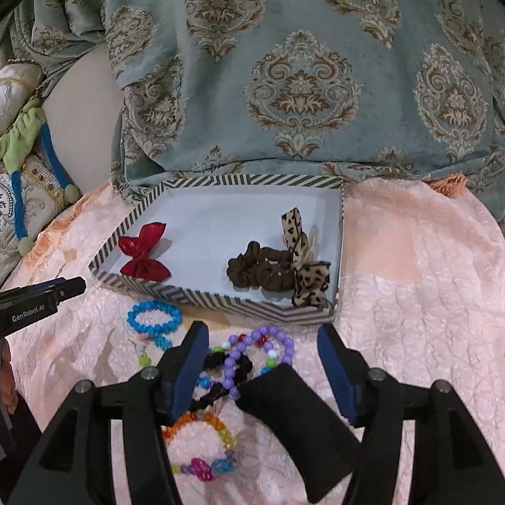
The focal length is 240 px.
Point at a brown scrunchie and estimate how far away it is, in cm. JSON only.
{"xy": [266, 267], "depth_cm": 23.9}
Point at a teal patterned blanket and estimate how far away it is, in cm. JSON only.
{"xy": [354, 90], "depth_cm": 30.1}
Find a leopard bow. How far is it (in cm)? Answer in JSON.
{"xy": [311, 274], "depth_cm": 18.6}
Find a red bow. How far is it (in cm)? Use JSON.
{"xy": [138, 248], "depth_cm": 30.2}
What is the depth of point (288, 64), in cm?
31.3
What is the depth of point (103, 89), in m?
0.406
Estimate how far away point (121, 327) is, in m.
0.245
